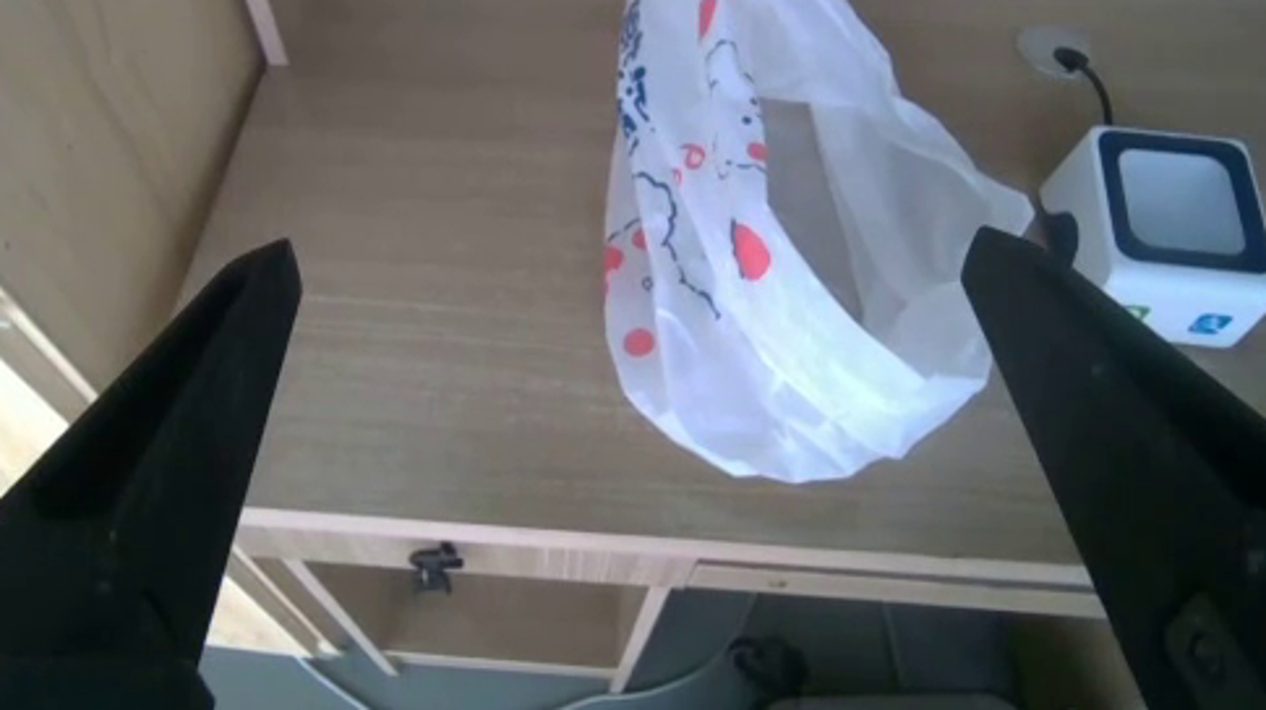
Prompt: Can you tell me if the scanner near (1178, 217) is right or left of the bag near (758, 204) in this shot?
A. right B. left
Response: A

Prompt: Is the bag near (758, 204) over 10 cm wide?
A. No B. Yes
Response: B

